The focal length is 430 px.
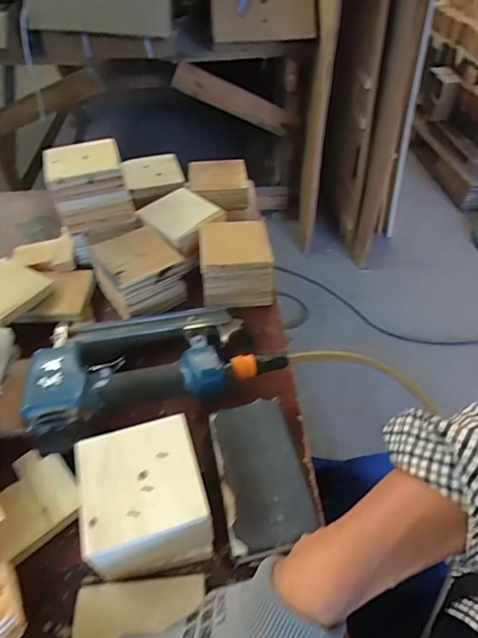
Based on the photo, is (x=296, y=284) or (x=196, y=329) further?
(x=296, y=284)

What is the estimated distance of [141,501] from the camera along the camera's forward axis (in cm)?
32.4

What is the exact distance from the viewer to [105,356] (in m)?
0.510

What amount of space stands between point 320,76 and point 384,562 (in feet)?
4.092

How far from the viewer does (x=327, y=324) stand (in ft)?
4.490

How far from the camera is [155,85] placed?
1.360 m

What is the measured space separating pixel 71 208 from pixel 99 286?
0.107 metres

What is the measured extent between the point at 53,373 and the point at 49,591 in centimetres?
18.9

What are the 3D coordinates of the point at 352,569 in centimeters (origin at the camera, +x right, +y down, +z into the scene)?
(7.2, 15.8, 27.0)

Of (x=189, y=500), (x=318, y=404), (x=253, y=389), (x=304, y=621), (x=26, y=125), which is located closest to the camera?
(x=304, y=621)

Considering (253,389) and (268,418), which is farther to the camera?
(253,389)

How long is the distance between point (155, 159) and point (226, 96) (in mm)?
774

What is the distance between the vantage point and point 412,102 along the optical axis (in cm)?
167.2

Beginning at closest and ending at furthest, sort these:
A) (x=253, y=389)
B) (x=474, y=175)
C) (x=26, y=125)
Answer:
1. (x=253, y=389)
2. (x=26, y=125)
3. (x=474, y=175)

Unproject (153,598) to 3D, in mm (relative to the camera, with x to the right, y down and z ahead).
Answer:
(-71, 230, 351)

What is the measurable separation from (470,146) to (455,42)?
2.426ft

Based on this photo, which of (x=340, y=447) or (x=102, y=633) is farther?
(x=340, y=447)

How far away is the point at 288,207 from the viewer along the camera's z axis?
5.660 ft

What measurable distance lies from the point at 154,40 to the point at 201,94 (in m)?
0.191

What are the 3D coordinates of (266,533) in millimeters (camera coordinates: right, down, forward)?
(23, 185, 368)

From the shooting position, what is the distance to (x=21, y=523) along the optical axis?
1.265 feet

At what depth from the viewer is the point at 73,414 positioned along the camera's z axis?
0.389m

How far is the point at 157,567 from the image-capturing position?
36.1cm
